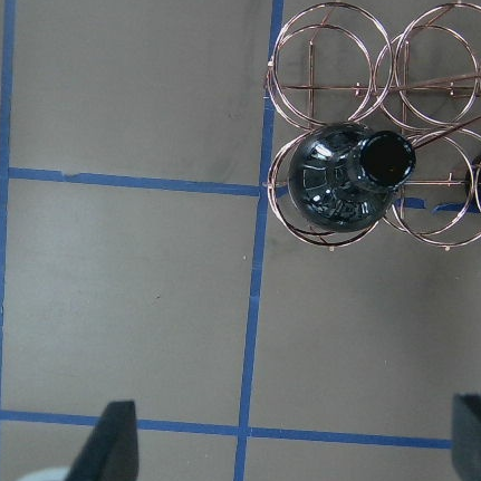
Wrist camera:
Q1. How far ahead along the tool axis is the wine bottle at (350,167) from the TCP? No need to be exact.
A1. 0.09 m

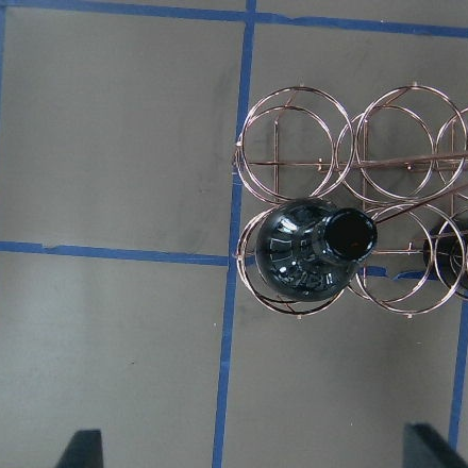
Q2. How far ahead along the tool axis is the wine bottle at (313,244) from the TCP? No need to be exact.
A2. 0.11 m

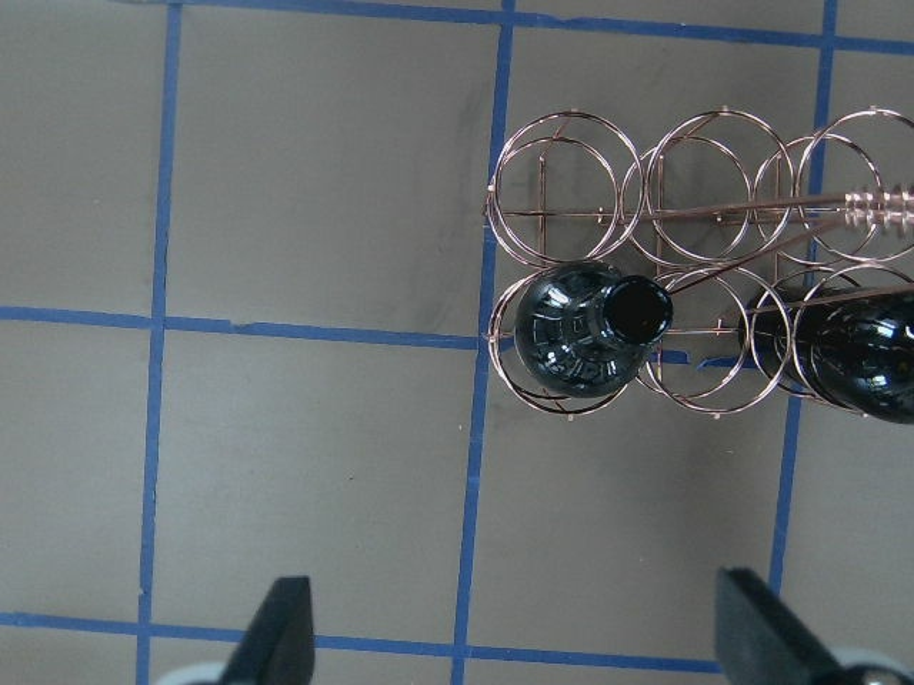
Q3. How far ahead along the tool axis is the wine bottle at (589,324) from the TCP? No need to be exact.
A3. 0.12 m

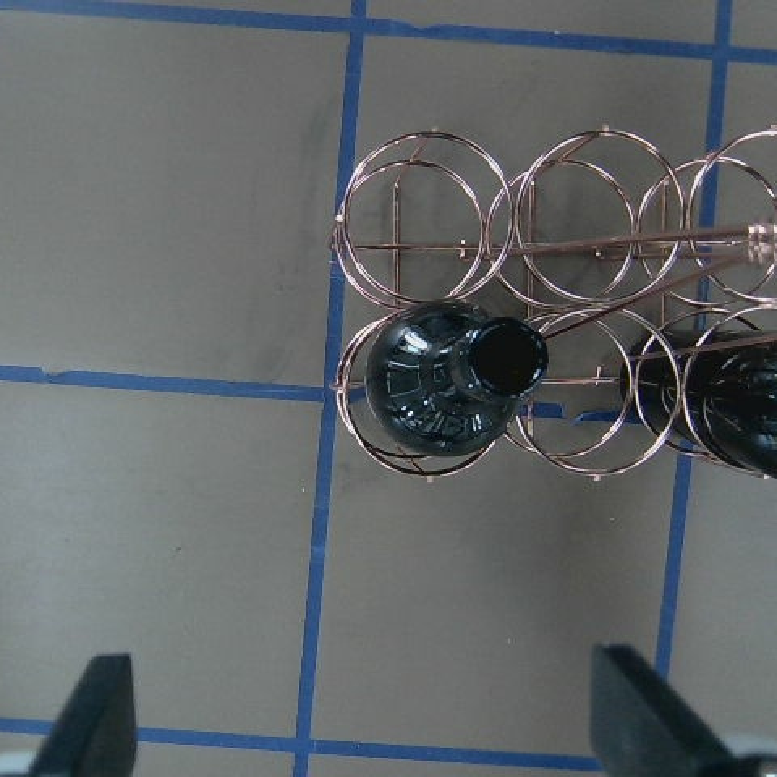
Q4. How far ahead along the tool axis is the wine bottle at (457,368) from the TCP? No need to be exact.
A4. 0.10 m

